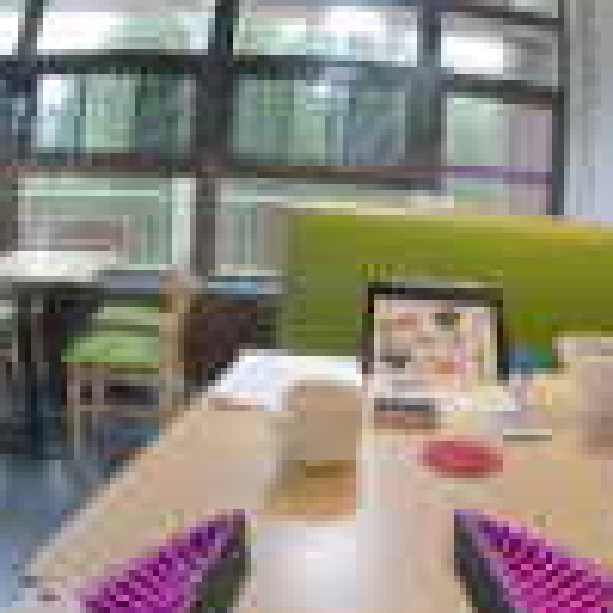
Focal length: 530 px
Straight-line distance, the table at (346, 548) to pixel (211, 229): 10.2 feet.
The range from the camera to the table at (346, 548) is 1.3 feet.
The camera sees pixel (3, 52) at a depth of 9.0 feet.
